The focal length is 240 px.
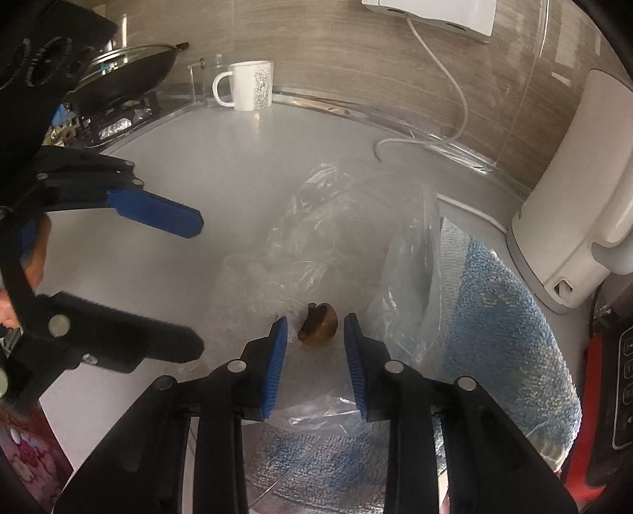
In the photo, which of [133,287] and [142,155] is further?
[142,155]

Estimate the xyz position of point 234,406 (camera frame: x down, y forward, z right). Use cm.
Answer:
(4.3, 6.0, -2.4)

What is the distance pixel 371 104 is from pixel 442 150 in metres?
0.15

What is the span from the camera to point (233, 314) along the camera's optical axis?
0.501 feet

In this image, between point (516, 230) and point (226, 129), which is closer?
point (516, 230)

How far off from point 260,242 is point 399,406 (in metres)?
0.16

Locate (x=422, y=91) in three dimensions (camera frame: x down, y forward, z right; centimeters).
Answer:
(-27.1, 29.5, 17.2)

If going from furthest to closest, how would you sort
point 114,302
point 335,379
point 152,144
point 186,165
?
point 152,144, point 186,165, point 114,302, point 335,379

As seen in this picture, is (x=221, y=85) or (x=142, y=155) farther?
(x=221, y=85)

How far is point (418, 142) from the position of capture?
1.133 ft

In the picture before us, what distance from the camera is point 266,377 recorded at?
7.5 centimetres

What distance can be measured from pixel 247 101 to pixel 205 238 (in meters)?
0.34

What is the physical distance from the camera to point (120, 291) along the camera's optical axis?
15.2cm

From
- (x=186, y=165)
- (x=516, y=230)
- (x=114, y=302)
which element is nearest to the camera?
(x=114, y=302)

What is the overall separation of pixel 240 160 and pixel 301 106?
9.45 inches

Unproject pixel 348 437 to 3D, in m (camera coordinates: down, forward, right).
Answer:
(0.084, 0.093, 0.016)

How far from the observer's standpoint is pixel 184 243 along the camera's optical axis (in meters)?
0.19

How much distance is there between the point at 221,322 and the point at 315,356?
0.07 m

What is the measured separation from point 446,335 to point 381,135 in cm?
35.5

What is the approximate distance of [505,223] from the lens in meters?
0.24

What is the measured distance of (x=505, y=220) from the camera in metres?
0.25

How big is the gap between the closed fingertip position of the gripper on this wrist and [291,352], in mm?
22

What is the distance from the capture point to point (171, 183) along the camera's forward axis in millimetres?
240

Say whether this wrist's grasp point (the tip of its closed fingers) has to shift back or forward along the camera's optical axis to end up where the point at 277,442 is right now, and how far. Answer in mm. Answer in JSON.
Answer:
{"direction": "back", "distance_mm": 38}

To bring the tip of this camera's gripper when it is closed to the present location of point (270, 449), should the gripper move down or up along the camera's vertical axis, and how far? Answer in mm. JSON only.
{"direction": "down", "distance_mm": 53}

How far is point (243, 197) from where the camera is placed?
0.749 feet

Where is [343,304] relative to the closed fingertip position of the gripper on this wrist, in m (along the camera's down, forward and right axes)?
(-0.009, 0.018, 0.016)
